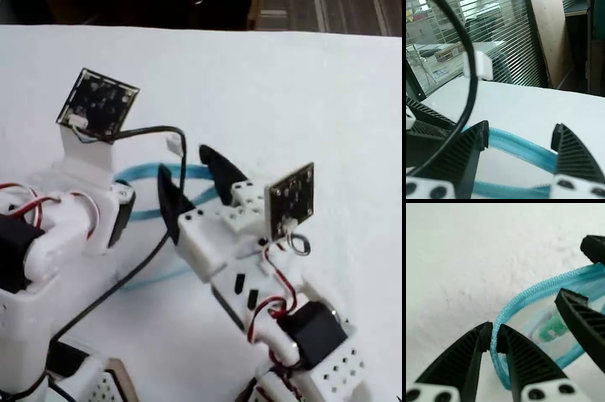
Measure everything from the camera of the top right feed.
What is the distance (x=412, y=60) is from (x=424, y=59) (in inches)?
1.97

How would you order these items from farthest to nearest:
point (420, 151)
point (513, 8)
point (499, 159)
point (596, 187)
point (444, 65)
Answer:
point (513, 8)
point (444, 65)
point (499, 159)
point (420, 151)
point (596, 187)

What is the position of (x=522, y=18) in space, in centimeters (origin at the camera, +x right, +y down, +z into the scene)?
(11.3, -53.3, 124.4)

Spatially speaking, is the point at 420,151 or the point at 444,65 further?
the point at 444,65

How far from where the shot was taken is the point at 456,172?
0.086 meters

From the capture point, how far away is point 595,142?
35.1 cm

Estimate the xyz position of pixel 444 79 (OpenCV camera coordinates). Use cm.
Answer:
(-27.6, -9.3, 83.9)

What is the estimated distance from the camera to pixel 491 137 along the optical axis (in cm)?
14.9

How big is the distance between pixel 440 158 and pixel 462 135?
0.024m

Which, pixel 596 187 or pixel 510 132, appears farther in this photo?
pixel 510 132

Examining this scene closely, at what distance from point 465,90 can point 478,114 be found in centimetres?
15.0

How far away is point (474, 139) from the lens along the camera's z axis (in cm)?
11.3

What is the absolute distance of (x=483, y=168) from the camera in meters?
0.354

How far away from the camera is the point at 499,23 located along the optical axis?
1103mm

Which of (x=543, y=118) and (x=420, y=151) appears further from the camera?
(x=543, y=118)

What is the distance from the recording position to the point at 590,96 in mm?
453

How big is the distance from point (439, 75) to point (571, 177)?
0.820 meters

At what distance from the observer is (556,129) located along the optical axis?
0.405 feet

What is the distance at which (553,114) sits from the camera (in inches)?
17.03

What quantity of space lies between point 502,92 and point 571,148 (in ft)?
1.484

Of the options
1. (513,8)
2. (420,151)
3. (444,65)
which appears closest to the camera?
(420,151)

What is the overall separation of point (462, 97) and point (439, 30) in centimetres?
40.6

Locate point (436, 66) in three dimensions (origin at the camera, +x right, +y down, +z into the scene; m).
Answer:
(-0.303, -0.148, 0.822)
